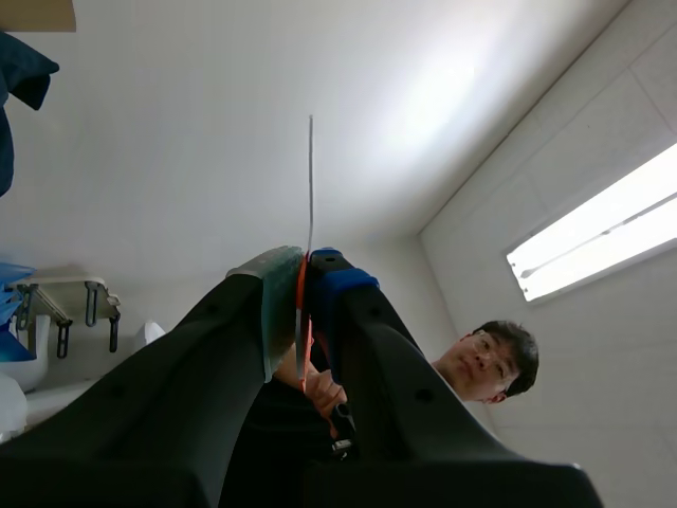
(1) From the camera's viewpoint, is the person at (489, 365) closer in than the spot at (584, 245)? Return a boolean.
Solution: true
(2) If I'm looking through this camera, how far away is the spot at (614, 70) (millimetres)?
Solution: 1353 millimetres
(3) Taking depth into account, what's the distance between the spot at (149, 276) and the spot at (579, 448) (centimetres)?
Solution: 235.5 centimetres
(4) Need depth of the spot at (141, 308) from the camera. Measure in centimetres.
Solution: 242.5 centimetres
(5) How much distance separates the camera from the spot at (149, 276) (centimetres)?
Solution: 226.6 centimetres
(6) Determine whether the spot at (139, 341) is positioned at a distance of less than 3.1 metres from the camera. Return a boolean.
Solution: true
